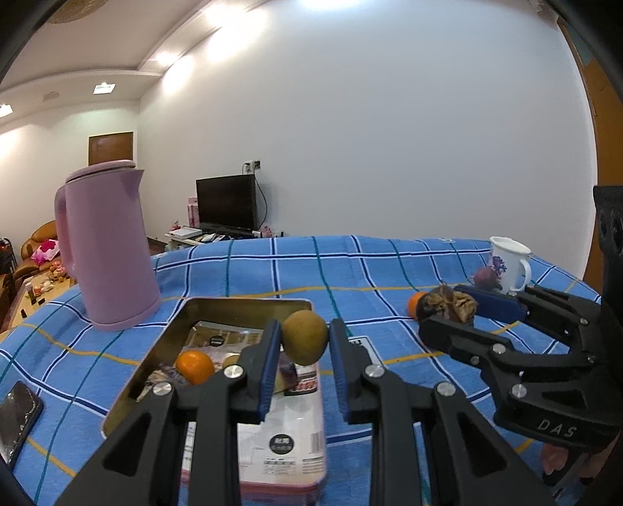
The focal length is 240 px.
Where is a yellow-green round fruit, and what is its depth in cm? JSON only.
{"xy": [305, 337], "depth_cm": 11.3}
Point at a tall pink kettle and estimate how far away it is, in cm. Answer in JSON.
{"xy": [107, 245], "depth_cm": 22.4}
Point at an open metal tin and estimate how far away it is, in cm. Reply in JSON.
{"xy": [175, 323], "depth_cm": 21.8}
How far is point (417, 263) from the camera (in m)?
0.42
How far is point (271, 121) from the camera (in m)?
1.56
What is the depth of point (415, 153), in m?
1.13
